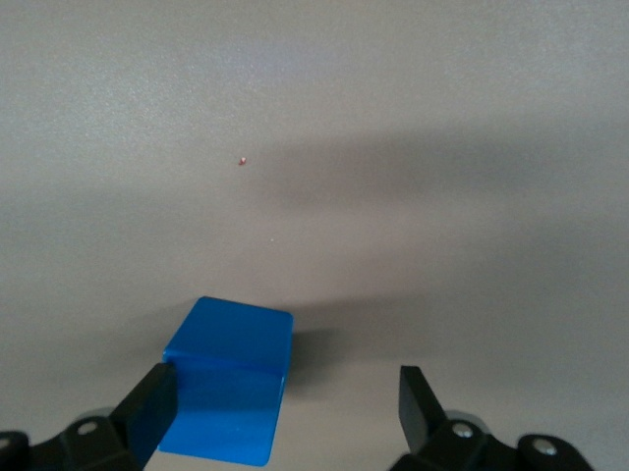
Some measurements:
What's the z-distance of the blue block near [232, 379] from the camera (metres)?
Approx. 0.152 m.
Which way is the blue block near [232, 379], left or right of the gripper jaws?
Left.
